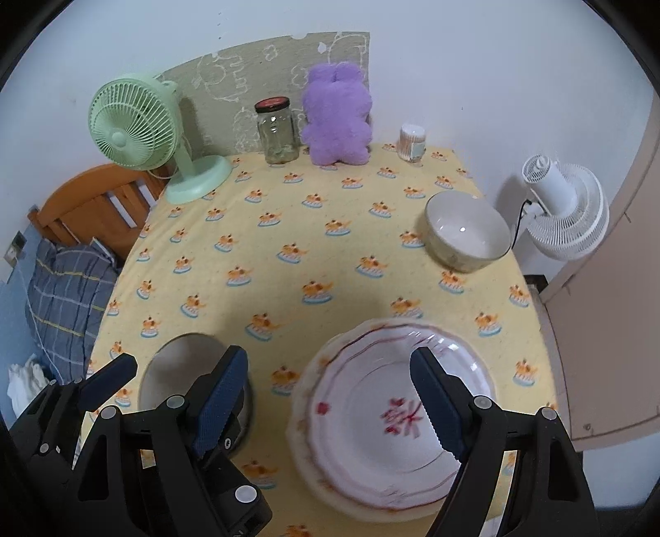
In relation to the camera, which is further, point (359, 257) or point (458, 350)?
point (359, 257)

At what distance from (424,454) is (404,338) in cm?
11.9

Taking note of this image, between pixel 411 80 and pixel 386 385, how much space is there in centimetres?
57.2

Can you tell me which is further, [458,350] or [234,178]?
[234,178]

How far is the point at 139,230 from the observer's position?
721 millimetres

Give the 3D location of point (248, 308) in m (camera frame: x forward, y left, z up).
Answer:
(0.317, 0.103, -0.033)

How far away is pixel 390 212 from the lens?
39.3 cm

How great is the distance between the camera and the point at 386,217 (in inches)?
15.30

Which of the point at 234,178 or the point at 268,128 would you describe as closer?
the point at 268,128

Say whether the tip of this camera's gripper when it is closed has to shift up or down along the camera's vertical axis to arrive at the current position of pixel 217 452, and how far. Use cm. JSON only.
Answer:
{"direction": "down", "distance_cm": 2.3}

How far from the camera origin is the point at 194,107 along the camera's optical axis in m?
0.429

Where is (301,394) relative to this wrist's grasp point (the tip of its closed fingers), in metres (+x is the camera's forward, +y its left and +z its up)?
(0.091, 0.026, -0.067)

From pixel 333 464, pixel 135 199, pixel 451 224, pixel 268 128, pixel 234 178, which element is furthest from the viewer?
pixel 135 199

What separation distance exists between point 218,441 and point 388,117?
24.41 inches

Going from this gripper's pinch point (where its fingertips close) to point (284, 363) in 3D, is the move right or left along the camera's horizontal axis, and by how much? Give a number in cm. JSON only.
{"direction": "left", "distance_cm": 5.1}

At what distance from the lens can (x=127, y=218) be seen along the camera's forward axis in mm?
680

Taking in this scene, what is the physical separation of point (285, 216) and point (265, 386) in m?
0.265

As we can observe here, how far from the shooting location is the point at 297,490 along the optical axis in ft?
0.641

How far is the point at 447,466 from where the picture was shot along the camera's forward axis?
0.169 metres

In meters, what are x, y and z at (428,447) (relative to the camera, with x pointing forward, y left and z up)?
(0.193, -0.096, -0.158)

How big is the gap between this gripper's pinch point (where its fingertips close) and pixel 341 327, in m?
0.168

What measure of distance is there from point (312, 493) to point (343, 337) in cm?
17.2

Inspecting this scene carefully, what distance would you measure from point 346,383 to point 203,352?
137mm

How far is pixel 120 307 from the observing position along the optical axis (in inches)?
12.91

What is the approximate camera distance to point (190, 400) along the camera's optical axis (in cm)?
7.2

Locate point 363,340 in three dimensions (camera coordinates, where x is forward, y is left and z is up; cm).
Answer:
(23.3, -3.3, -5.3)

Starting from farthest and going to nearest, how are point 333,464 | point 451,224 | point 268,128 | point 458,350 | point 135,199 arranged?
1. point 135,199
2. point 268,128
3. point 451,224
4. point 458,350
5. point 333,464
